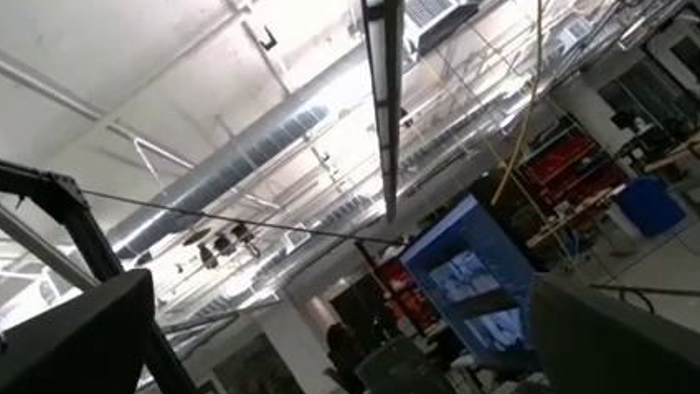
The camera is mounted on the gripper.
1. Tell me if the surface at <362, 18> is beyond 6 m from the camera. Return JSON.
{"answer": false}
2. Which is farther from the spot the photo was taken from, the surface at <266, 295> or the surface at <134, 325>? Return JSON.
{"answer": "surface at <266, 295>"}
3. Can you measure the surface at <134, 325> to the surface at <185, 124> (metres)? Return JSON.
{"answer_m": 3.94}
